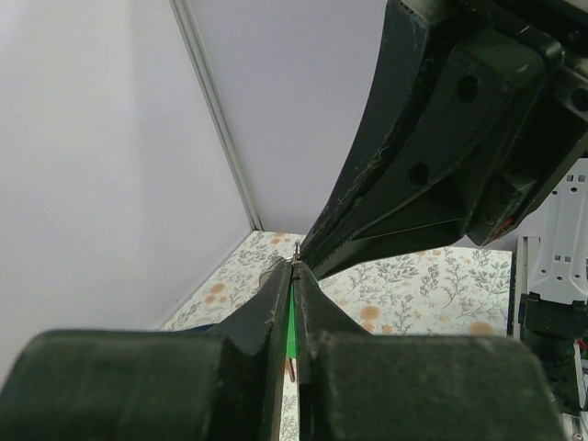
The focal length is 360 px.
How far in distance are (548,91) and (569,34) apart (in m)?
0.015

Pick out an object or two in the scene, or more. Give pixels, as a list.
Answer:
- green key (292, 323)

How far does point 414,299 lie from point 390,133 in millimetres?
663

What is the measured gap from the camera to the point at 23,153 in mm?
605

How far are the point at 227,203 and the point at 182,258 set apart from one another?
0.224 metres

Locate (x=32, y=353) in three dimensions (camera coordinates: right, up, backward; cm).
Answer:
(-2.5, -1.2, -3.4)

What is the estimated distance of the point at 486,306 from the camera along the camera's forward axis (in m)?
0.667

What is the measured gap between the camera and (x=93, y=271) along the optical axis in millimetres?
722

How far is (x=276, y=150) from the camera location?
3.207 feet

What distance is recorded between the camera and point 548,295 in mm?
467

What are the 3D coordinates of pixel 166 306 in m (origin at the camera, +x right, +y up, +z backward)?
(-0.324, -0.202, -0.890)

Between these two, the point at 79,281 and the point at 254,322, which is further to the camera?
the point at 79,281

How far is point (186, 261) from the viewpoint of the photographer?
938 millimetres

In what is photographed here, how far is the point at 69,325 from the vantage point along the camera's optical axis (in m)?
0.688

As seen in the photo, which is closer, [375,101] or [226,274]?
[375,101]

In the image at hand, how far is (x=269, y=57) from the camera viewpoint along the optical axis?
2.737 feet

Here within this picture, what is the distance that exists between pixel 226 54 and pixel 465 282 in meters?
0.764

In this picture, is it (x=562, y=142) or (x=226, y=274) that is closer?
(x=562, y=142)
